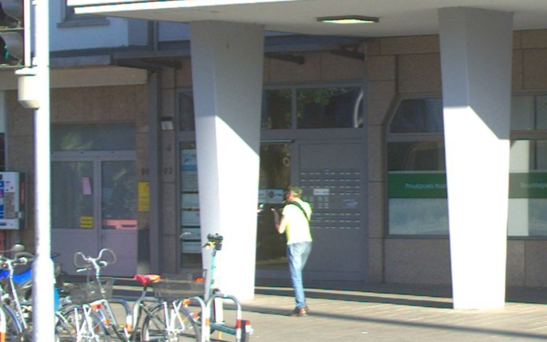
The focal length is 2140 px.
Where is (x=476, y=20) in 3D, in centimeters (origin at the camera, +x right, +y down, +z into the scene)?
(267, -197, 2813)

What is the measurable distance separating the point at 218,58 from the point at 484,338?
7.94m

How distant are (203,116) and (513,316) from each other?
37.0 ft

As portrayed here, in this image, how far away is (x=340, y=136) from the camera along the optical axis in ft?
115

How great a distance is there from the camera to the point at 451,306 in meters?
28.6

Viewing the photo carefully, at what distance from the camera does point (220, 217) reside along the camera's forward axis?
3082 cm

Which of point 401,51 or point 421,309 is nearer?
point 421,309

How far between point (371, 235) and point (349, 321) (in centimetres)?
800

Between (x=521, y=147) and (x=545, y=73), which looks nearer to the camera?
(x=521, y=147)

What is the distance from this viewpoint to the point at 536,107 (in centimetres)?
3385

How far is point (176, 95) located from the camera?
37.0 m

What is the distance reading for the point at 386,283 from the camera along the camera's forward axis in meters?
33.6

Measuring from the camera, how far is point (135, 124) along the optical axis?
3834 centimetres

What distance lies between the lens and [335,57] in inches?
1386

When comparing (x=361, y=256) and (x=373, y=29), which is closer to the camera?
(x=373, y=29)

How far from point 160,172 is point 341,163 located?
12.5 feet

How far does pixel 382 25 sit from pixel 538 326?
762cm

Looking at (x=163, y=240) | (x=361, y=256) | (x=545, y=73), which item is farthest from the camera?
(x=163, y=240)

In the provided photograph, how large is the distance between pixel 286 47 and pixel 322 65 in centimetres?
136

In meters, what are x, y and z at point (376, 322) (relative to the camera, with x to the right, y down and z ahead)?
(1.30, 1.89, 26.86)

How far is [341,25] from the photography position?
32.0 m

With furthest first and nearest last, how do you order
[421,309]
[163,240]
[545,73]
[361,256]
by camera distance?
[163,240], [361,256], [545,73], [421,309]

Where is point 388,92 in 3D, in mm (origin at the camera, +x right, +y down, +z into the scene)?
(1848, -1257, 34297)
